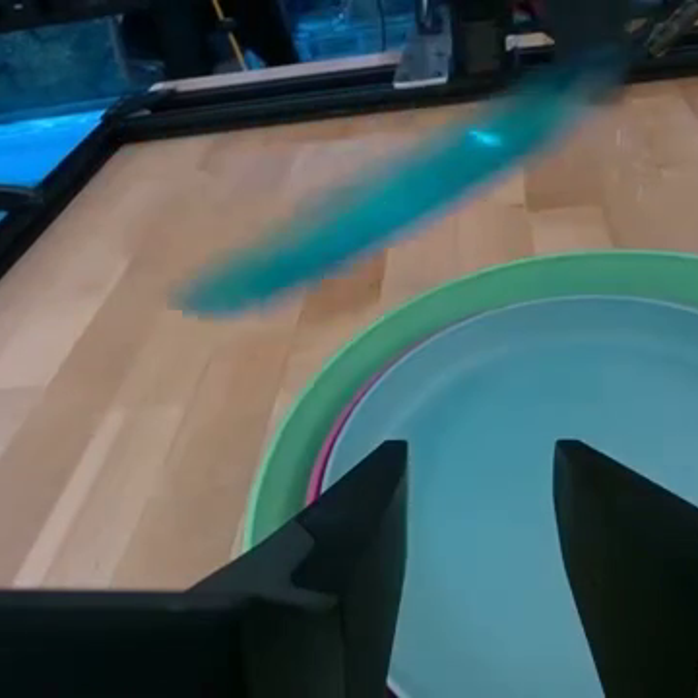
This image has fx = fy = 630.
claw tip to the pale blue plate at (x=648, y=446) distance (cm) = 16.0
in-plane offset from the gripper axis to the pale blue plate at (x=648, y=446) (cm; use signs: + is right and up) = [7.9, -6.3]
